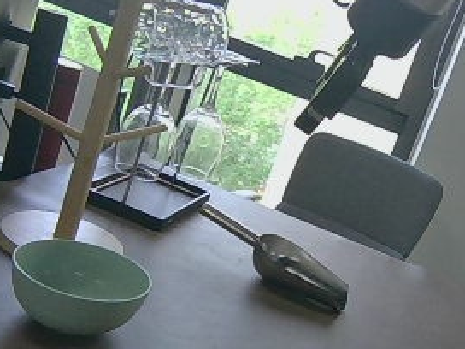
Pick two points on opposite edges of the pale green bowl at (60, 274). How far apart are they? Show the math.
Physical size ≈ 13.0 cm
Opposite edges: (14, 287), (149, 287)
Size in the image = 149 - 14 = 135 px
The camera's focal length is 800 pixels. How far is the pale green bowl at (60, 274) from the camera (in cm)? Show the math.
Distance from the camera = focal length × physical size / size in the image = 800 × 13.0 / 135 = 77.0 cm
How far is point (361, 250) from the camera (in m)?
1.350
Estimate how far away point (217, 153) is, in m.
1.253
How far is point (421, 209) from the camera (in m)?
2.245
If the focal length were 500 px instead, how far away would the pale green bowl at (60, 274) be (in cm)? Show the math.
Distance from the camera = focal length × physical size / size in the image = 500 × 13.0 / 135 = 48.1 cm
